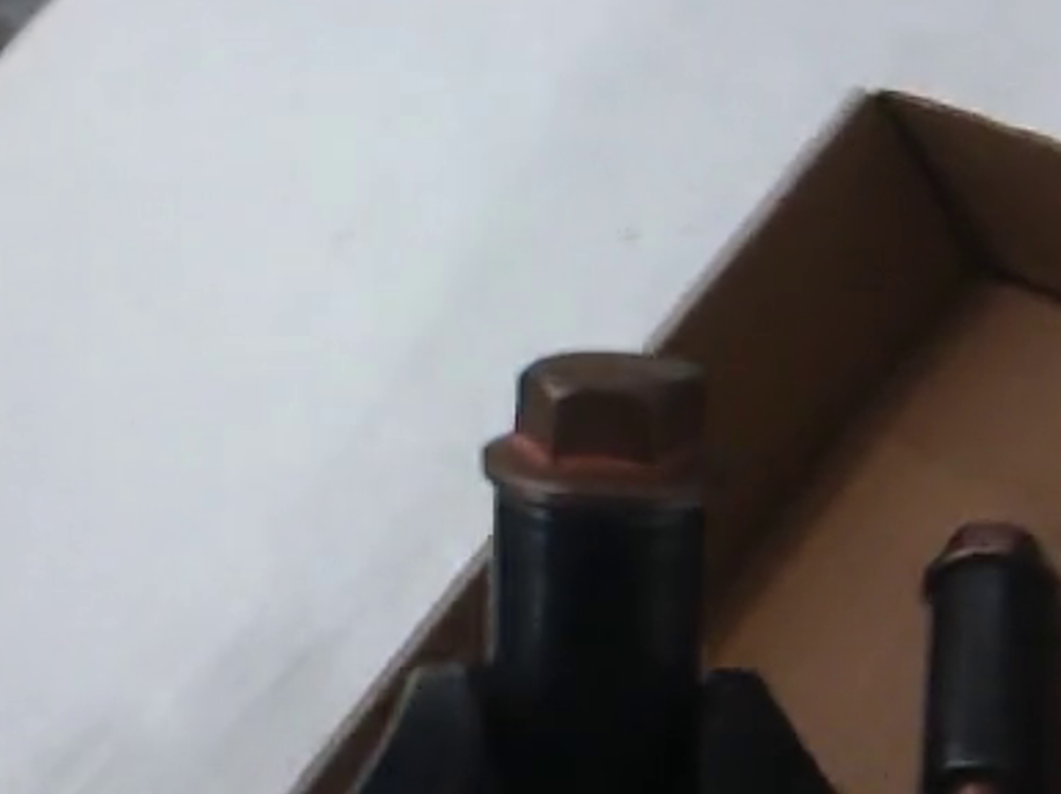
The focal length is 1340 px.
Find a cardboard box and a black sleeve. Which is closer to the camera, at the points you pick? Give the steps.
Cardboard box: at (786, 332), depth ≈ 23.5 cm
Black sleeve: at (593, 646), depth ≈ 10.0 cm
Depths: 10.0 < 23.5
Closer to the camera: black sleeve
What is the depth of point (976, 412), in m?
0.230
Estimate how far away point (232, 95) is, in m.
0.443
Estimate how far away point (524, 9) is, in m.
0.374
